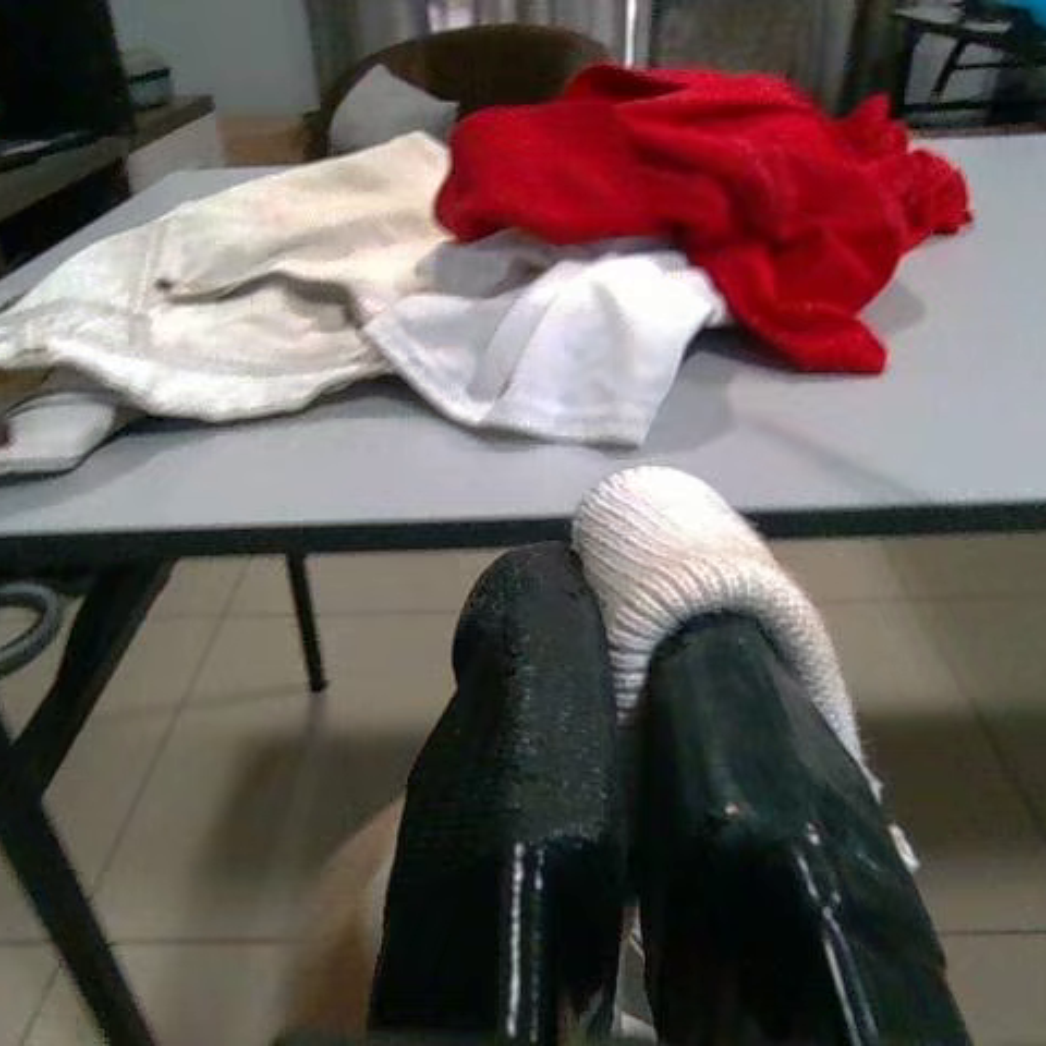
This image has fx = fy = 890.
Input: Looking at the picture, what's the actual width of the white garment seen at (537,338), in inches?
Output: Around 5.9 inches, I'd say.
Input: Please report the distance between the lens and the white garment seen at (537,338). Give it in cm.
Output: It's 39.7 centimeters away.
